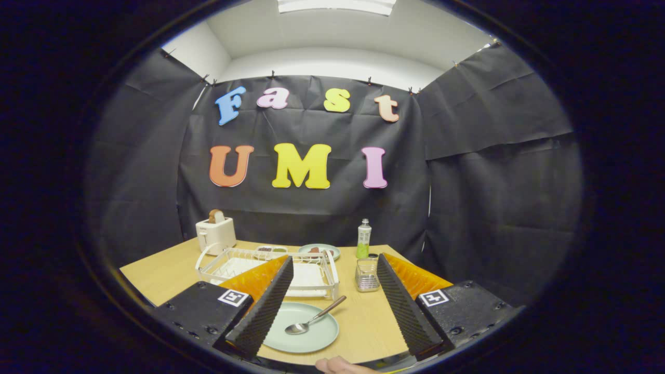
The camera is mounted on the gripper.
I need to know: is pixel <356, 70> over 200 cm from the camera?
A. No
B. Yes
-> A
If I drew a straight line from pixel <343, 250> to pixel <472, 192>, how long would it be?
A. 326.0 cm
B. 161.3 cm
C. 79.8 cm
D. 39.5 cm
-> C
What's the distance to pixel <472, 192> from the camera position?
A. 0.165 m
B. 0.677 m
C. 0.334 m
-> B
